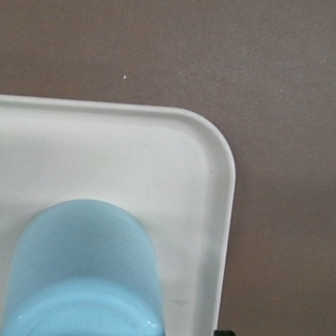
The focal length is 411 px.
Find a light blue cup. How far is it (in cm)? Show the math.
Position in the image: (82, 323)
Edges: (3, 315), (163, 315)
Size in pixels = 163 - 3 = 160 px
Actual size: about 5.2 cm
Distance from the camera = focal length * actual size / size in pixels = 411 * 5.2 / 160 = 13.4 cm
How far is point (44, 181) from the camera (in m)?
0.202
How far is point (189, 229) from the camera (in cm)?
21.3
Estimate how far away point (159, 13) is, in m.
0.197
